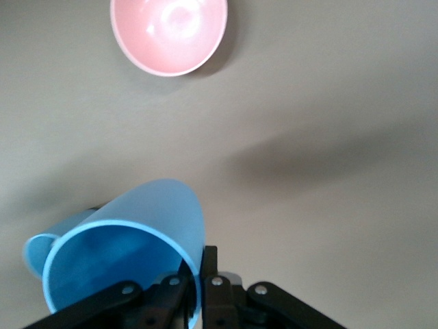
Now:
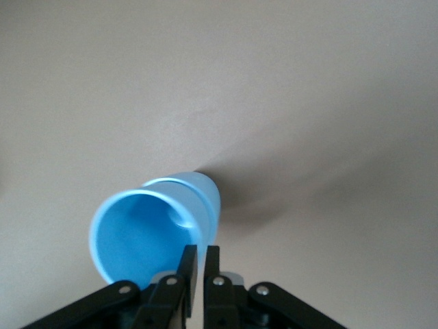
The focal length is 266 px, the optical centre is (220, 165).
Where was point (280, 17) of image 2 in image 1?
[164, 120]
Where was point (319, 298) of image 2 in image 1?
hidden
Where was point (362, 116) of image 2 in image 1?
[209, 202]
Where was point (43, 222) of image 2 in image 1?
out of view
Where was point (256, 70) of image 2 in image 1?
[142, 152]
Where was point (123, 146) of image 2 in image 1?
[42, 178]
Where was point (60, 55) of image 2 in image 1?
out of view
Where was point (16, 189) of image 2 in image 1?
out of view
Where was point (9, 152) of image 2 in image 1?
out of view
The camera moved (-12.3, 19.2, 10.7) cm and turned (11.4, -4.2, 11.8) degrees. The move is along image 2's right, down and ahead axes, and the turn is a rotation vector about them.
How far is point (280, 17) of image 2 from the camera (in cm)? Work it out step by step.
Same point in image 1: (164, 120)
Lens distortion: small
Corrected for the turn = (164, 120) rotated by (-11.4, 4.2, -11.8) degrees = (182, 183)
Parallax in y = 183 - 17 = 166 px
Pixels from centre = 183 - 165 = 18 px
Depth = (focal length × move down - pixels from centre × move ahead) / parallax = (266 × 19.2 - 18 × 10.7) / 166 = (5107.2 - 192.6) / 166 = 4914.6 / 166 = 29.6 cm
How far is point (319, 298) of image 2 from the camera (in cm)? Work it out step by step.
Same point in image 1: hidden, so can't triangulate
Estimated depth ≈ 31.9 cm
